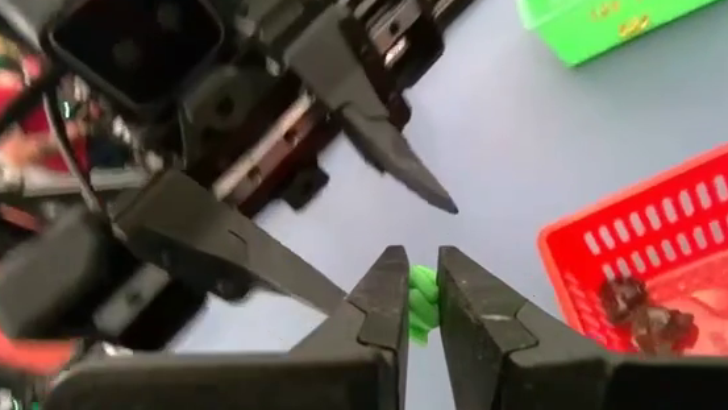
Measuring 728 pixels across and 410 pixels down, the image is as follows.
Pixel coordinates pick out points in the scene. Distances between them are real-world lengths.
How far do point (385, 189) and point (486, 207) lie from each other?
114 millimetres

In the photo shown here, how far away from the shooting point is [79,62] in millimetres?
135

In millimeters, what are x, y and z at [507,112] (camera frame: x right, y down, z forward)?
(119, -76, 347)

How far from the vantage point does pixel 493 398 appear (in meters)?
0.070

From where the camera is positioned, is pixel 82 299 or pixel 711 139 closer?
pixel 82 299

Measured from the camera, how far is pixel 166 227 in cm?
13.8

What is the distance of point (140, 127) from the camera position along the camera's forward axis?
15.7 cm

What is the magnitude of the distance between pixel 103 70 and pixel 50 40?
0.015 metres

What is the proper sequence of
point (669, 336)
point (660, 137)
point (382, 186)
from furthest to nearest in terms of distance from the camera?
point (382, 186), point (660, 137), point (669, 336)

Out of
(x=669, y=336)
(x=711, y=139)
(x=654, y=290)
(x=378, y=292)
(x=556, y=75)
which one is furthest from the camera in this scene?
(x=556, y=75)

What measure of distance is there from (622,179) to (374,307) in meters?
0.240

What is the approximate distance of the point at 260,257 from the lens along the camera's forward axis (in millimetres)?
132

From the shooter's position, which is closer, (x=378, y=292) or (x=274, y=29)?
(x=378, y=292)

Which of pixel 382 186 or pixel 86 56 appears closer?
pixel 86 56

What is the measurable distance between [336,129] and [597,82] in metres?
0.229

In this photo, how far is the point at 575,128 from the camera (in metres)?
0.294

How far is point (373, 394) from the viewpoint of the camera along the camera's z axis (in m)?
0.036

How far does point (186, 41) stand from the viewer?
14.9cm

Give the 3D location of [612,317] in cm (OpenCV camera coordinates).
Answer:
(11.7, 5.3, 19.7)

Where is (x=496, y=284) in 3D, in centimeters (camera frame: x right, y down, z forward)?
(2.5, 1.5, 7.9)

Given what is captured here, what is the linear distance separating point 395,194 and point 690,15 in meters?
0.254

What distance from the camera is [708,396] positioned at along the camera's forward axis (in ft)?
0.111

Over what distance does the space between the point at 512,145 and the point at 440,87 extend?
0.135 metres
